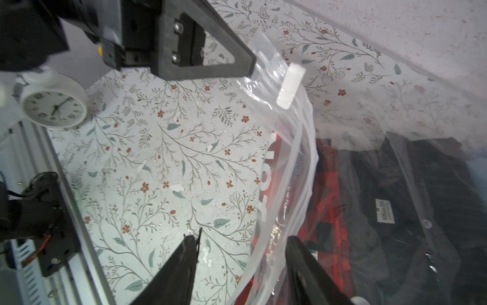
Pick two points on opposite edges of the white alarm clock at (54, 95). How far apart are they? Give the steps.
Real span ≈ 12.6 cm
Edge pixels: (50, 127), (57, 73)
Span in the image = sqrt((57 - 50)^2 + (127 - 73)^2) = 54 px
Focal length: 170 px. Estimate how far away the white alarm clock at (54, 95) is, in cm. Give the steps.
Depth = focal length * real span / span in the image = 170 * 12.6 / 54 = 39.7 cm
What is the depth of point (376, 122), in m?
0.34
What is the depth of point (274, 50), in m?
0.14
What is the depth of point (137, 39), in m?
0.12
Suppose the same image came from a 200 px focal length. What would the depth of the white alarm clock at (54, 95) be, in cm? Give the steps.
Depth = focal length * real span / span in the image = 200 * 12.6 / 54 = 46.7 cm
